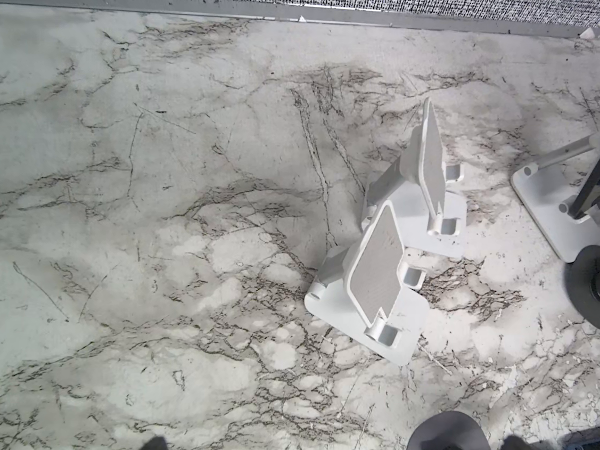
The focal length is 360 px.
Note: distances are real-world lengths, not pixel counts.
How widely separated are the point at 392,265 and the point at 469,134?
0.230 meters

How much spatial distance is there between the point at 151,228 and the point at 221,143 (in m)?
0.100

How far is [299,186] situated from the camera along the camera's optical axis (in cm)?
35.8

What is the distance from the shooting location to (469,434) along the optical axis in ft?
0.980

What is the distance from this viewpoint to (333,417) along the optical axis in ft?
0.962

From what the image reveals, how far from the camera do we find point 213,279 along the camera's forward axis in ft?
1.050

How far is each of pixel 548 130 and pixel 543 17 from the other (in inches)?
7.48

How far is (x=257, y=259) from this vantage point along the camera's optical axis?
13.00 inches

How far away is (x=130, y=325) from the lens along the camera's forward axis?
30.1 cm

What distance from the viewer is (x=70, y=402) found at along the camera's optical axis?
0.279 m

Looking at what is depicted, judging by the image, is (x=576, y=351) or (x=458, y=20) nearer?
(x=576, y=351)

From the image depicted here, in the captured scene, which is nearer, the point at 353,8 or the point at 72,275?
the point at 72,275

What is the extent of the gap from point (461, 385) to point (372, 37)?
1.217 ft

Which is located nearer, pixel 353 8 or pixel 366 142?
pixel 366 142

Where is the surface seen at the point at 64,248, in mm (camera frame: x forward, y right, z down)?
(315, -194, 20)

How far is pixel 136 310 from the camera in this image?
30.5cm

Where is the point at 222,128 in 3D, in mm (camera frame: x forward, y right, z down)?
(369, -74, -87)
